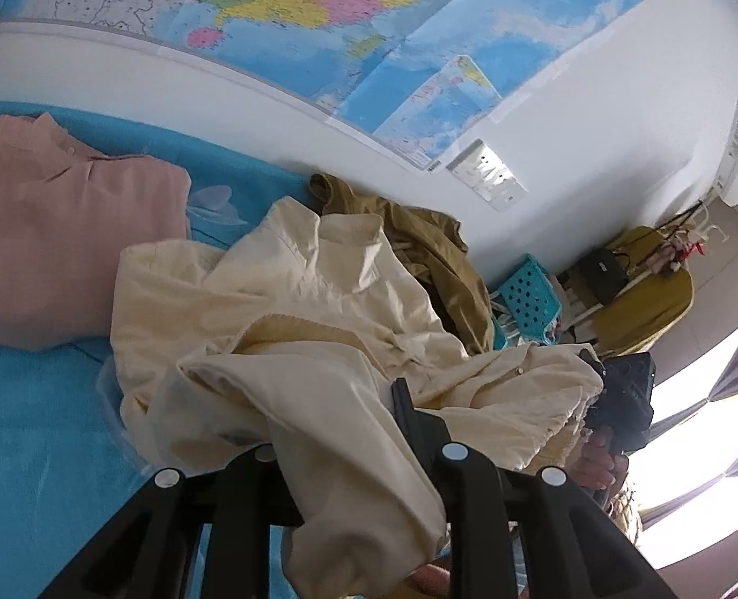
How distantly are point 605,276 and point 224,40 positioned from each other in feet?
4.27

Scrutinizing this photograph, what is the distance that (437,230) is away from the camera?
0.61 meters

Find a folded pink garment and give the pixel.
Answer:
(32,228)

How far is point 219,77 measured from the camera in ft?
0.94

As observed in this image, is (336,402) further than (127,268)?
No

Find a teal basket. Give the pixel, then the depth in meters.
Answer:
(525, 299), 0.961 meters

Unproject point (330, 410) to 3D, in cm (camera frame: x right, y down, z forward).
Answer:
(-0.9, 2.6, 7.3)

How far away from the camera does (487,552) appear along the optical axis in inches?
1.74

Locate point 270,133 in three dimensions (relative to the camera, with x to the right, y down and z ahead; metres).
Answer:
(-0.129, -0.222, 0.386)

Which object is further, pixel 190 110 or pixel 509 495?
pixel 190 110

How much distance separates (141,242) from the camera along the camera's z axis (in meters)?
0.22

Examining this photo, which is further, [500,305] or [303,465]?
[500,305]

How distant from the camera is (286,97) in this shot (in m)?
0.35

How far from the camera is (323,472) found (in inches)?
2.61

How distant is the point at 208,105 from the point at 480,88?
38.3 centimetres

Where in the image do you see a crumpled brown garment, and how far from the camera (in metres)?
(429, 245), 0.539 metres

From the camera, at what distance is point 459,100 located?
420mm

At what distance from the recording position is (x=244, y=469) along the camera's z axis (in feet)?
0.23

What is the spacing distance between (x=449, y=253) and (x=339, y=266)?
0.27 metres

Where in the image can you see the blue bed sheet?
(5,422)

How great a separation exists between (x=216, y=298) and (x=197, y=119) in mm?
257

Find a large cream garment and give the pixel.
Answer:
[301, 314]
